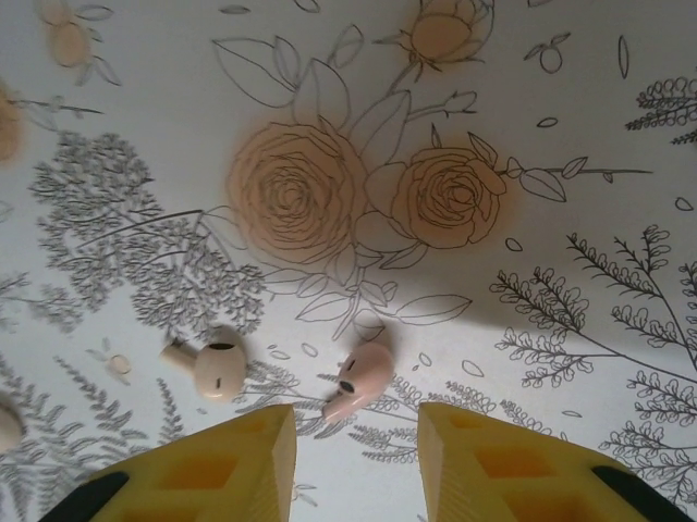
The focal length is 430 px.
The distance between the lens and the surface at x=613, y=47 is 91 mm.
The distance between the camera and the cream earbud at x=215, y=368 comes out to 126 mm.
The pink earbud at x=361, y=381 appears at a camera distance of 117 mm.
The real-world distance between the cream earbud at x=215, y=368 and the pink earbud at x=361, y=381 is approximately 44 mm.
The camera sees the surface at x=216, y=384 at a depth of 125 mm.
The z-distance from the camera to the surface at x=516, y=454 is 71 mm.
